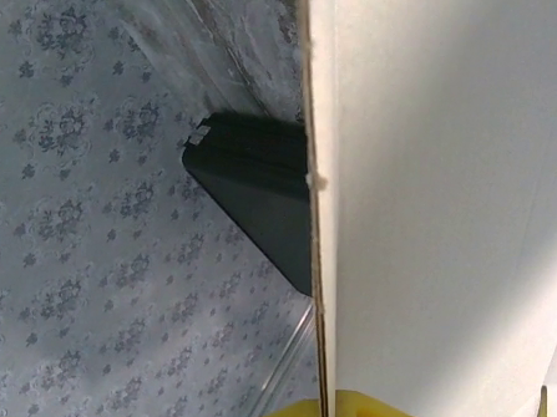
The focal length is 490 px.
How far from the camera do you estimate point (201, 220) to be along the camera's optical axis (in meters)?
0.648

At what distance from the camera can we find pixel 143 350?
636mm

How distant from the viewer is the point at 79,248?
0.518 meters

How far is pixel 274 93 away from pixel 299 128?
36 millimetres

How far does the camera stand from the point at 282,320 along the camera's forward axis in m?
0.894

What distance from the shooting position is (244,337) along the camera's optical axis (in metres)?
0.812

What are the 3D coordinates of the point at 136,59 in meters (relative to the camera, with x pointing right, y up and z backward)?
(-0.140, 0.148, -0.507)

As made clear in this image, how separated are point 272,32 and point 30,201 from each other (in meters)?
0.280

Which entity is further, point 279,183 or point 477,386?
point 279,183

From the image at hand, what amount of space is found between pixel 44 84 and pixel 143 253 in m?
0.220

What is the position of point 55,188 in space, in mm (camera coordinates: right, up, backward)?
(-210, 18, -482)

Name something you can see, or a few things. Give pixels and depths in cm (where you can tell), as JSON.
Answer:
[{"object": "black case", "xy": [264, 199], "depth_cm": 42.5}, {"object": "panel", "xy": [482, 187]}]

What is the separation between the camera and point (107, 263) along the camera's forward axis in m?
0.553

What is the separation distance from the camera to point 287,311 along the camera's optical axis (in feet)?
2.942

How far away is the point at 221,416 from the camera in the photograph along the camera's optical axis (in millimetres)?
823

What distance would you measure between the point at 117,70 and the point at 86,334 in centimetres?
28.8

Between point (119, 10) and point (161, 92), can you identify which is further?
point (161, 92)

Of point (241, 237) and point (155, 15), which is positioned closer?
point (155, 15)
